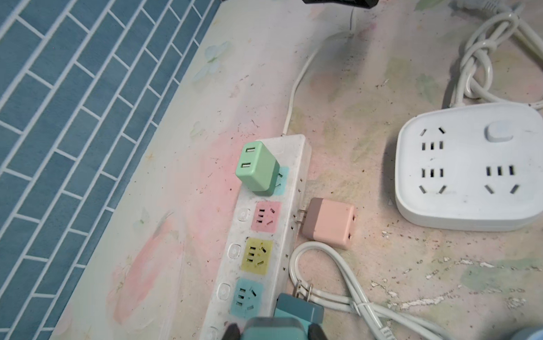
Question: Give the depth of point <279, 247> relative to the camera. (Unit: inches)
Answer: 9.3 inches

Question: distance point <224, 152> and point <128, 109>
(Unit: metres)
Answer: 0.308 metres

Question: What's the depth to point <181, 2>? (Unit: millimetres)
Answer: 654 millimetres

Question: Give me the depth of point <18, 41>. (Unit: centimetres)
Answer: 41.6 centimetres

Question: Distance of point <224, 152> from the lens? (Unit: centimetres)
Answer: 40.5 centimetres

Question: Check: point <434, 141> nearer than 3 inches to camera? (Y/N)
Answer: N

